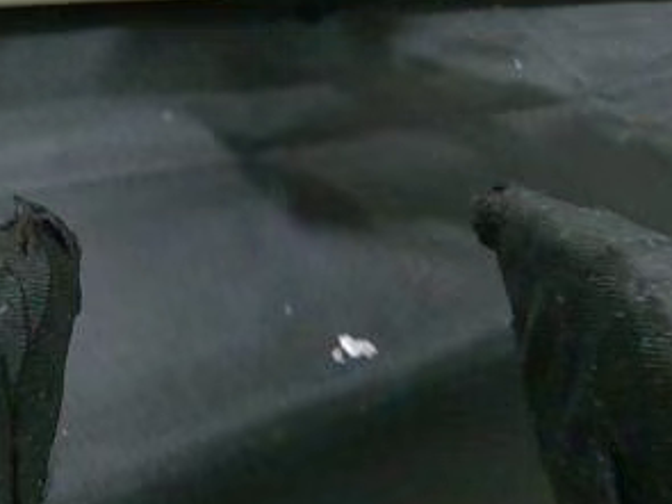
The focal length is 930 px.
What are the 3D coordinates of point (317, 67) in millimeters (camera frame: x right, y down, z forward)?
(-6, -56, 278)

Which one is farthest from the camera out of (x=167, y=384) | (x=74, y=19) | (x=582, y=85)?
(x=582, y=85)

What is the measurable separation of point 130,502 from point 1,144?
92 millimetres

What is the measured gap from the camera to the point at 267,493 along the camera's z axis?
0.20 m

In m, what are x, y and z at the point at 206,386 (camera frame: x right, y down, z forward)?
(-0.027, 0.028, 0.193)

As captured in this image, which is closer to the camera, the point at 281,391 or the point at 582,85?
the point at 281,391

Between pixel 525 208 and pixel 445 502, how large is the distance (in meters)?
0.16

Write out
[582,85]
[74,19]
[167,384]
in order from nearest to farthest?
[167,384] → [74,19] → [582,85]

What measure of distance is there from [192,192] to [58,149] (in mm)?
35

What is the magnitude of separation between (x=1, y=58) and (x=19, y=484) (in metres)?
0.18

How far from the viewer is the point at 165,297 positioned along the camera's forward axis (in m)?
0.20

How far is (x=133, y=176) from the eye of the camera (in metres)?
0.22

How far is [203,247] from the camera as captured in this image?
0.22 meters

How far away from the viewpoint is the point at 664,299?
78mm

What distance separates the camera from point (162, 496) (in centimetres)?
17.9

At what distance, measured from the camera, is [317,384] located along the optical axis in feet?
0.67

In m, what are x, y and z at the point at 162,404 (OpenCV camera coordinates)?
(-0.035, 0.030, 0.186)

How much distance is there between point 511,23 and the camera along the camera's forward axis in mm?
340

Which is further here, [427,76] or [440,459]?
[427,76]

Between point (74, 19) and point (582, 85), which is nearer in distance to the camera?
point (74, 19)

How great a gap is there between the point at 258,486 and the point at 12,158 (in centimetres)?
9.4

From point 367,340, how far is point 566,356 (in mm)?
129

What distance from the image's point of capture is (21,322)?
7.9 centimetres
